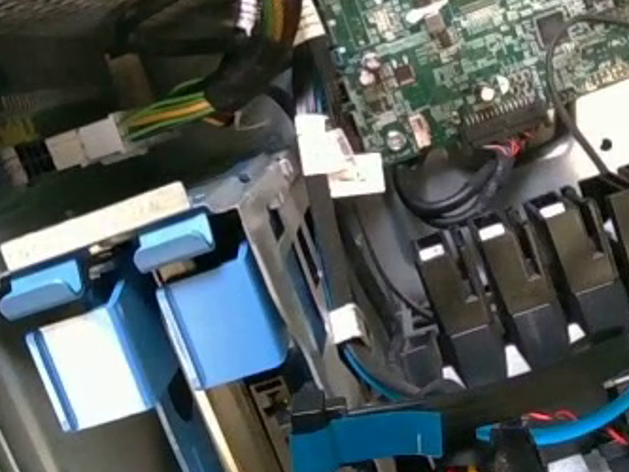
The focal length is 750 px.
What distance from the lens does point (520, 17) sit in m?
0.280

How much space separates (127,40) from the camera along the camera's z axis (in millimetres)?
231

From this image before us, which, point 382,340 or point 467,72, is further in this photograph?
point 467,72

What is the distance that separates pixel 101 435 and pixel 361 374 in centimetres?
7.6

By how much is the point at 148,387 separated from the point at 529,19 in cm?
19.9

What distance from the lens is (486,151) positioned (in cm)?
29.0

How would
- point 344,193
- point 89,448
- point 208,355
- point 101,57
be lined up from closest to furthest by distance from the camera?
1. point 208,355
2. point 89,448
3. point 344,193
4. point 101,57

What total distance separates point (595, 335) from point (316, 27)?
0.131 metres

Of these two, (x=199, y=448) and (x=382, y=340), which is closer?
(x=199, y=448)

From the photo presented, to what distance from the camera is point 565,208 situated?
228 millimetres

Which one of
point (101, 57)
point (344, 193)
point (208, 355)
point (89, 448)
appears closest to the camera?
point (208, 355)

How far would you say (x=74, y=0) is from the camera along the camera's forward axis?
19.4 centimetres

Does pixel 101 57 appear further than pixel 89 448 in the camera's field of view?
Yes

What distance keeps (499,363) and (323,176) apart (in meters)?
0.080

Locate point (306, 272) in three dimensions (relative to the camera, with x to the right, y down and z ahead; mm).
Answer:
(-2, 10, 216)

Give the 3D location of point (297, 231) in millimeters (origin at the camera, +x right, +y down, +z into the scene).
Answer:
(-5, -2, 216)

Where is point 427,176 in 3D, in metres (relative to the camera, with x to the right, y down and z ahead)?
(0.047, -0.025, 0.306)

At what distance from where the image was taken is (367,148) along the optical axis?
297mm

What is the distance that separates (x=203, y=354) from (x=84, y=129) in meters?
0.084

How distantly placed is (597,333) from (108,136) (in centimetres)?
15.8

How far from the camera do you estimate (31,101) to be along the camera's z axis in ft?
0.689

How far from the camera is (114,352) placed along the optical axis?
177mm

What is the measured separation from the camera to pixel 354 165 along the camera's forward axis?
24.1cm
